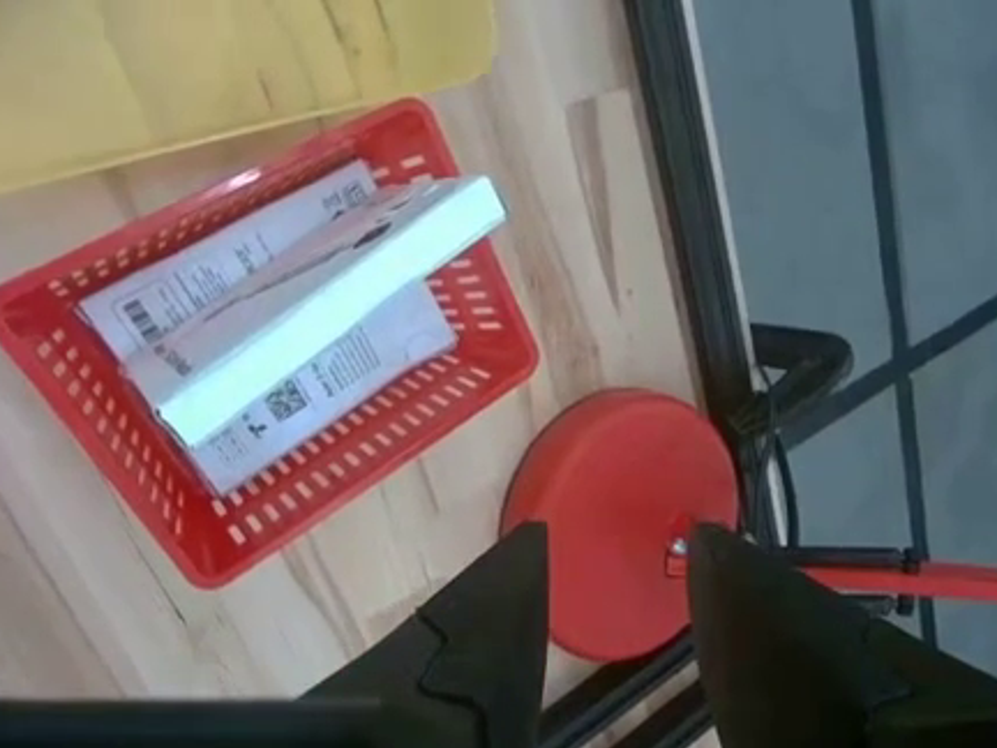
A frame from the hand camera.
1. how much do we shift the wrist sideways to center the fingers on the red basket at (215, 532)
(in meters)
0.132 m left
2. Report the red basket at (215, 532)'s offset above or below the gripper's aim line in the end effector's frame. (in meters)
0.076 m down
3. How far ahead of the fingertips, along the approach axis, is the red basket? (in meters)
About 0.143 m
